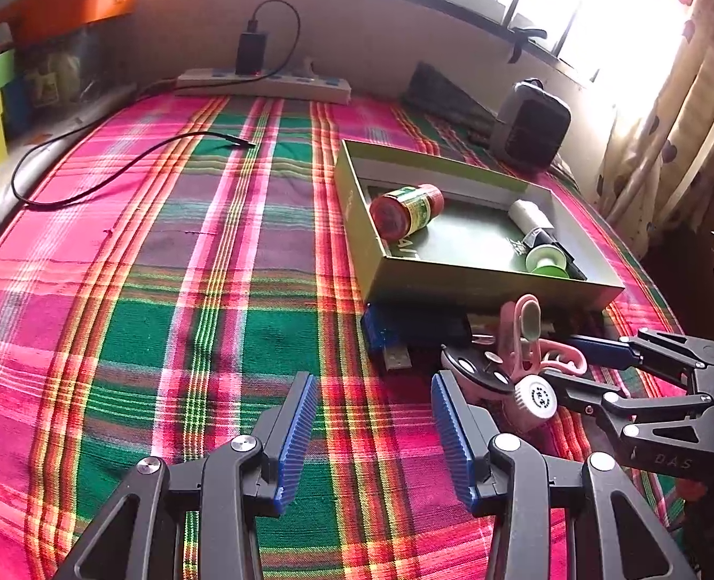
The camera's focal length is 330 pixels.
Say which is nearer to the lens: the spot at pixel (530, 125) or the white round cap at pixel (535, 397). The white round cap.
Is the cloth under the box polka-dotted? No, it's plaid.
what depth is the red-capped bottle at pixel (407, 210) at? 20.2 cm.
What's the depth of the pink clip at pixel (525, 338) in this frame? 16.0 cm.
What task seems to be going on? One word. Sorting
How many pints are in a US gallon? There are eight pints in a US gallon.
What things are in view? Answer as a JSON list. ["open box", "jar", "plaid cloth", "black cable", "power strip", "curtain", "window", "pink-handled item", "gripper jaws"]
